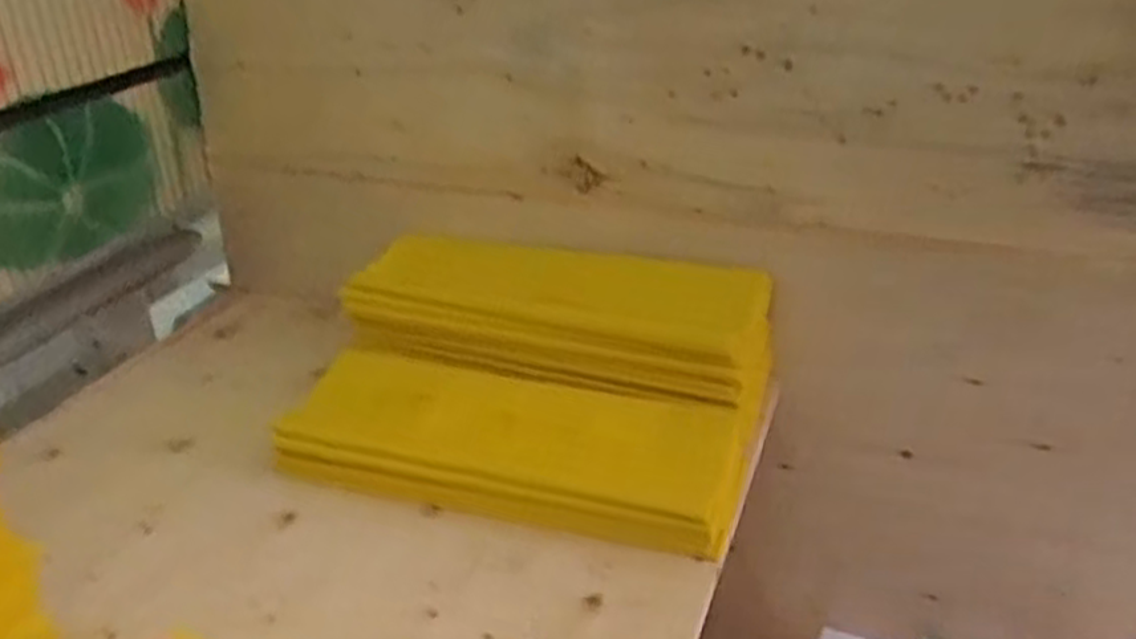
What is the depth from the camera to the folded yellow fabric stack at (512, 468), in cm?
77.2
